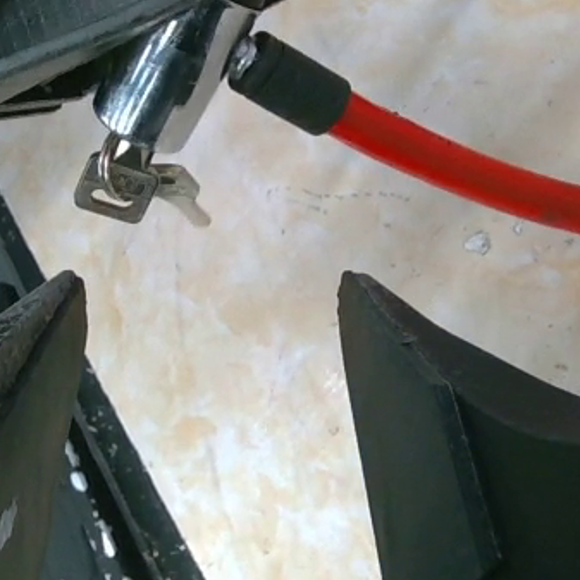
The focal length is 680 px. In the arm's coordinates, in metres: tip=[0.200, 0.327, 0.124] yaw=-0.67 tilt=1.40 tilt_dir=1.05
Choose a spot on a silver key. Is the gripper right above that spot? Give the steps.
Silver key: at (128, 185)
Spot straight below the gripper: (428, 372)
Offset right in the picture ≈ -0.011 m
Offset up in the picture ≈ 0.021 m
Picture right, in the arm's axes = (cos(yaw), sin(yaw)) = (cos(-0.67), sin(-0.67)) = (0.784, -0.621)
Picture up, in the arm's axes = (-sin(yaw), cos(yaw)) = (0.621, 0.784)
Move = offset right × picture right + offset up × picture up = -0.011 × (0.784, -0.621) + 0.021 × (0.621, 0.784) = (0.004, 0.023) m
Goal = tip + move = (0.200, 0.327) + (0.004, 0.023) = (0.204, 0.350) m
Length of the move = √(0.004² + 0.023²) = 0.023 m
Lined up (within 0.02 m)? 0.023 ≥ 0.02, so no
